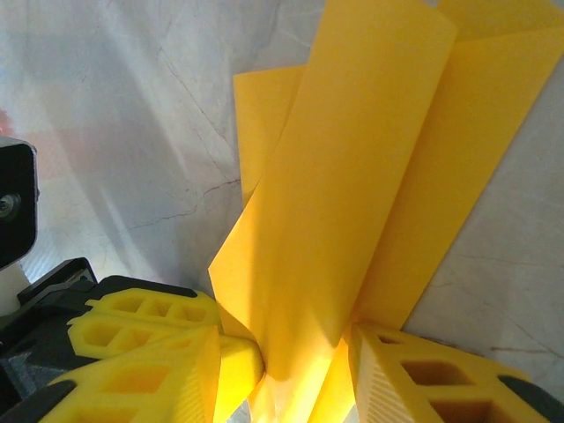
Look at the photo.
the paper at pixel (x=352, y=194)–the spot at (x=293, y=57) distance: 0.04 metres
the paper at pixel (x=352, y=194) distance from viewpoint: 0.08 metres
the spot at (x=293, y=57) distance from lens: 0.08 metres
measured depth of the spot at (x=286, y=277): 0.10 metres
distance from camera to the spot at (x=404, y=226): 0.08 metres
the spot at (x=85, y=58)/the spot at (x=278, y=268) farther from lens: The spot at (x=85, y=58)
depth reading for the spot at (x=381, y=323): 0.09 metres
